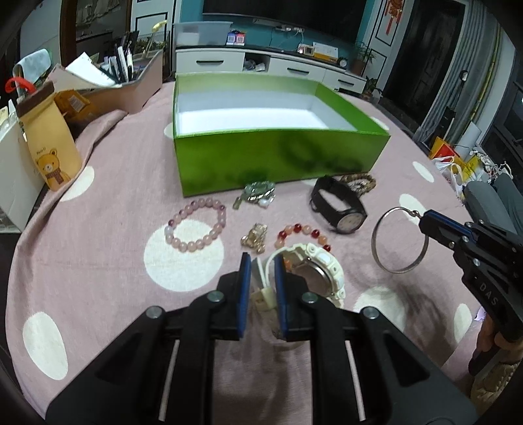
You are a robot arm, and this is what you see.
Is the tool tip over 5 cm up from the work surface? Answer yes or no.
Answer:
no
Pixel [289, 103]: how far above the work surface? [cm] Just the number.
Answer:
1.8
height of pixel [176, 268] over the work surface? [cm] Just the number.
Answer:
0.0
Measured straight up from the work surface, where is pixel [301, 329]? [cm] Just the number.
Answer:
8.3
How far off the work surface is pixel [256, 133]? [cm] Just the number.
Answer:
7.0
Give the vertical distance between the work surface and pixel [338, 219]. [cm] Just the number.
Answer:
1.9
